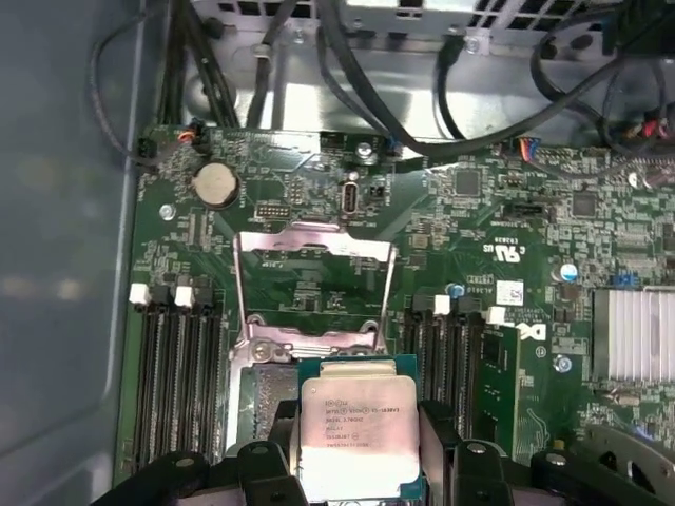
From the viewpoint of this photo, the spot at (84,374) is 17.5 centimetres away.
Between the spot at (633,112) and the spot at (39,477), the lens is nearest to the spot at (39,477).
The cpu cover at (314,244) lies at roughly 20.3 centimetres from the camera.
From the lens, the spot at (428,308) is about 18.5 centimetres away.
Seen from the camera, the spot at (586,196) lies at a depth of 20.4 centimetres.
